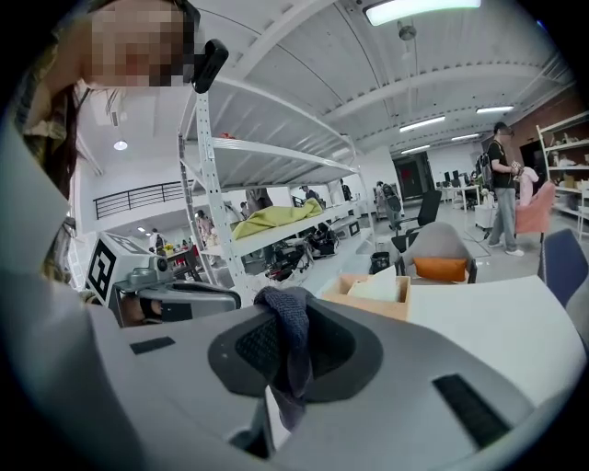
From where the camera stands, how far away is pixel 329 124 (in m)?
2.547

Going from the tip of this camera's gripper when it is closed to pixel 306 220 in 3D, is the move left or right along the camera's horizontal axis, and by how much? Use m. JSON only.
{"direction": "right", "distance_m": 0.045}

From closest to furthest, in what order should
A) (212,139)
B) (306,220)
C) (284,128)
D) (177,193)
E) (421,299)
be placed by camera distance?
(421,299) → (212,139) → (306,220) → (284,128) → (177,193)

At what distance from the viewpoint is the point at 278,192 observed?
168.89 inches

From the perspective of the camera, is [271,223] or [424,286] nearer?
[424,286]

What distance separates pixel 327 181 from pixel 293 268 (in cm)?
161.9

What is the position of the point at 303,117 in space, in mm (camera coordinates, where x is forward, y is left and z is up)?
(951, -33, 936)

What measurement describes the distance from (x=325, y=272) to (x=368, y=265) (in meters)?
1.075

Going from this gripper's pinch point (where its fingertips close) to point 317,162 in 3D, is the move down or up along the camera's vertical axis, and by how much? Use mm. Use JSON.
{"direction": "up", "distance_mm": 556}

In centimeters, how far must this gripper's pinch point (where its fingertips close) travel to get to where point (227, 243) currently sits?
41.6

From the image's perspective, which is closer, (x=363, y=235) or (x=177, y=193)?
(x=363, y=235)

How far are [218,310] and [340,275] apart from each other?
414mm

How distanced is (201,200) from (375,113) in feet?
23.520

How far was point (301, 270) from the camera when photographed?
86.2 cm

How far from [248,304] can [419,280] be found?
1091 millimetres

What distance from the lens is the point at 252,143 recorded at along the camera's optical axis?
1.823 feet

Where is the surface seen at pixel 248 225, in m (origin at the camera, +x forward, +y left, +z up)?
(0.768, 0.293, 0.032)

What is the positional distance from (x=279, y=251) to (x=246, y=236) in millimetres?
468

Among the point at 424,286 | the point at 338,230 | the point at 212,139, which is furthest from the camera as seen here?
the point at 338,230

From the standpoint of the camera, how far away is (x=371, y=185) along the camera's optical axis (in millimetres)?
4776

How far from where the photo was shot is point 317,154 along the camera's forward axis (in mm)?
1879

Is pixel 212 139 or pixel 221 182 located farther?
pixel 221 182

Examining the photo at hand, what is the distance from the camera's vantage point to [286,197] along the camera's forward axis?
421.3 cm

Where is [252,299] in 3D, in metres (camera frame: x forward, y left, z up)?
(0.484, 0.178, -0.260)

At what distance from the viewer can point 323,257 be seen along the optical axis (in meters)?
1.194

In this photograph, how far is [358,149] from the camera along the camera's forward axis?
418.5cm

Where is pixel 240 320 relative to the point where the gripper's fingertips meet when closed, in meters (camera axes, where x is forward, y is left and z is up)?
(-0.040, 0.026, 0.003)
